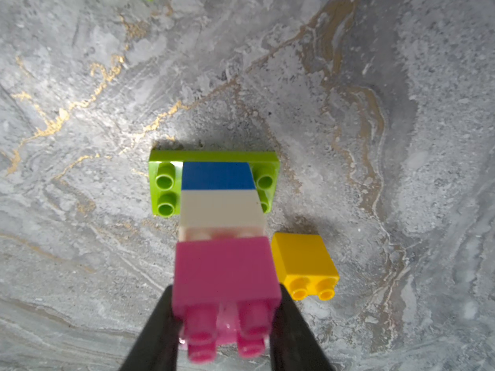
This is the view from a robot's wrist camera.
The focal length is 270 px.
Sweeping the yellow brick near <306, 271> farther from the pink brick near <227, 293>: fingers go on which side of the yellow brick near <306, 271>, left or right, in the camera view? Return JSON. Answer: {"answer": "left"}
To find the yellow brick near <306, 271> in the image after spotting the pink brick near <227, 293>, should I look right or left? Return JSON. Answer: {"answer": "right"}
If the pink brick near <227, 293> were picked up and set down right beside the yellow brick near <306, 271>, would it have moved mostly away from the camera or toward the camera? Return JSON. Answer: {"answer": "away from the camera"}
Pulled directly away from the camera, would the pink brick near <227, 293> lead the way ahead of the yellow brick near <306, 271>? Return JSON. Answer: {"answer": "no"}
